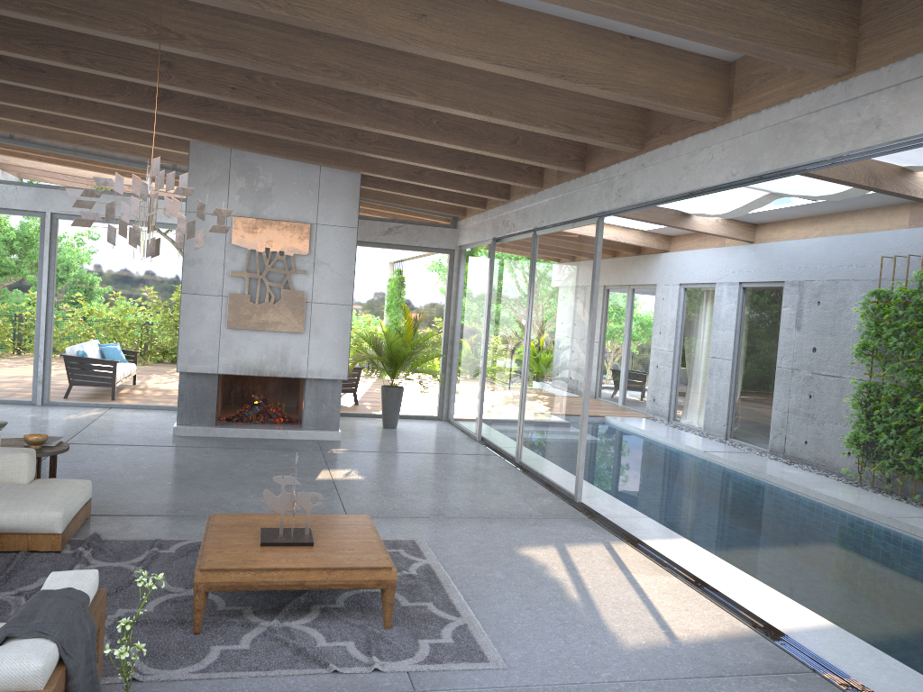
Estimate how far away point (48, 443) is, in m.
6.498
